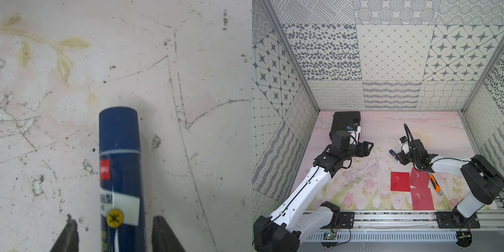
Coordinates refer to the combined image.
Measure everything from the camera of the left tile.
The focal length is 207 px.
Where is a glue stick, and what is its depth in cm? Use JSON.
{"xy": [119, 186], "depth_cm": 11.3}
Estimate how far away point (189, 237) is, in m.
0.122
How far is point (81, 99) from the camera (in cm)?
16.4
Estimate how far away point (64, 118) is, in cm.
16.1
